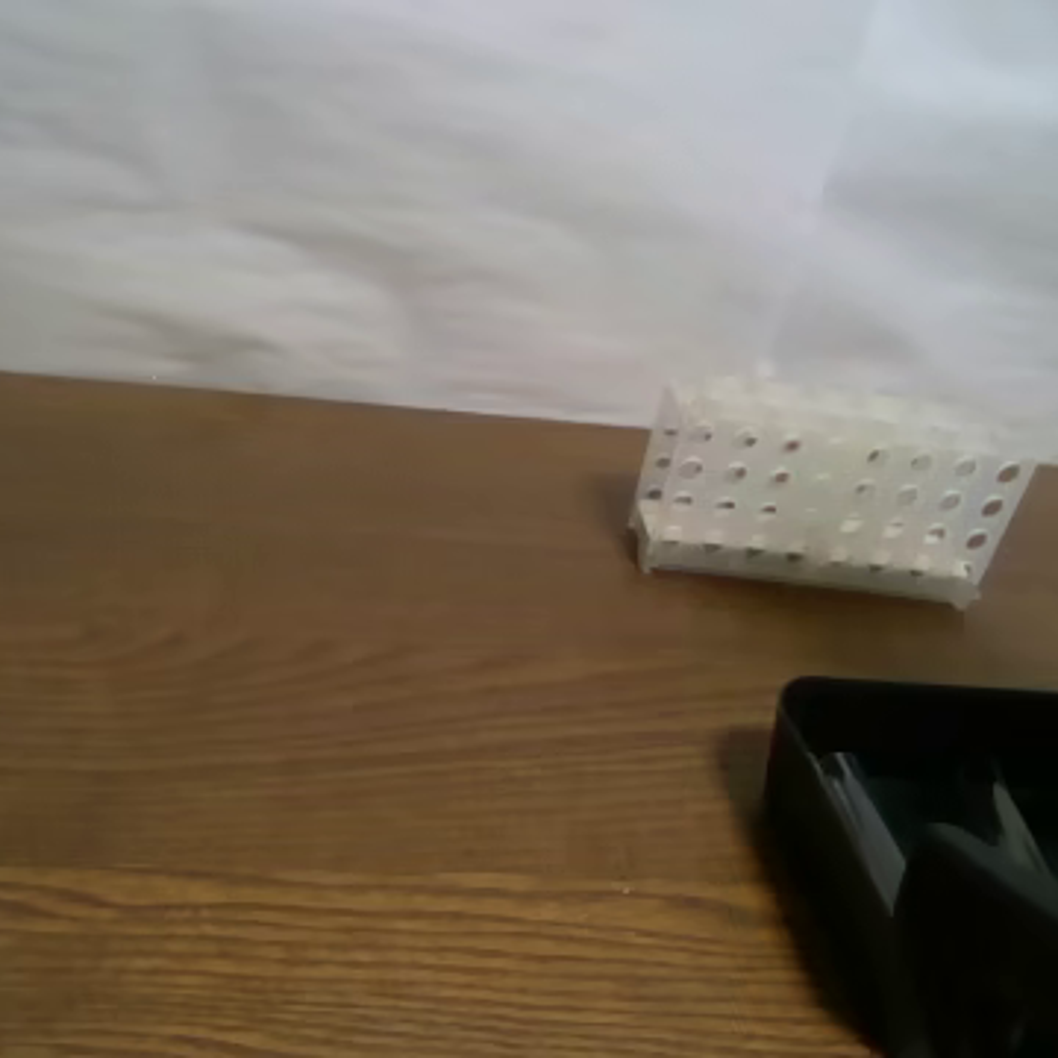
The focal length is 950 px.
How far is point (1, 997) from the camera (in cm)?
25.8
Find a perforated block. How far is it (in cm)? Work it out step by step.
Position in the image: (830, 495)
Endpoints: (641, 466), (1015, 509)
Apparent span = sqrt((1015 - 641)^2 + (509 - 466)^2) = 376 px
Physical span ≈ 19.2 cm
Distance from the camera = focal length * physical span / apparent span = 950 * 19.2 / 376 = 48.5 cm
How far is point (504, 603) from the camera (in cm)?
45.3
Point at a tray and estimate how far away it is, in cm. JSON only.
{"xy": [889, 780], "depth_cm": 37.0}
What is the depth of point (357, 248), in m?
0.591
